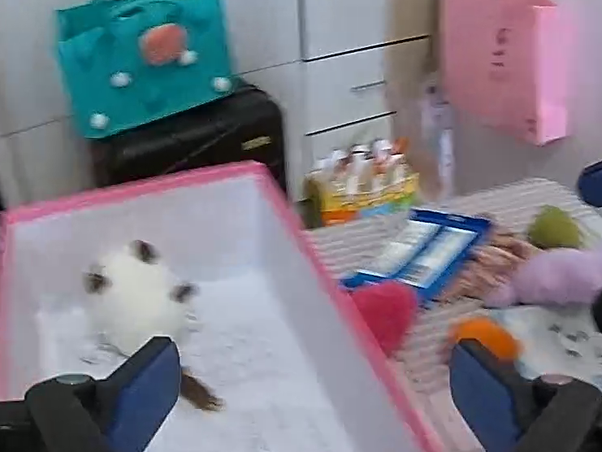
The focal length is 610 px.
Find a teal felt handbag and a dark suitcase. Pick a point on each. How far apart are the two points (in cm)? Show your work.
Teal felt handbag: pixel (140, 64), depth ~ 97.8 cm
Dark suitcase: pixel (192, 142), depth ~ 104.8 cm
Difference in the image plane ~ 15.0 cm
Depth difference = 104.8 - 97.8 = 7.0 cm
Straight-line distance = sqrt(difference in the image plane**2 + depth difference**2) = sqrt(15.0**2 + 7.0**2) = 16.6 cm
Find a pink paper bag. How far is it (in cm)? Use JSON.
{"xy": [504, 64], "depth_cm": 110.9}
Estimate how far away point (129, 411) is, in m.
0.112
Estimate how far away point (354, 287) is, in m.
0.496
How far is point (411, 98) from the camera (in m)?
1.474
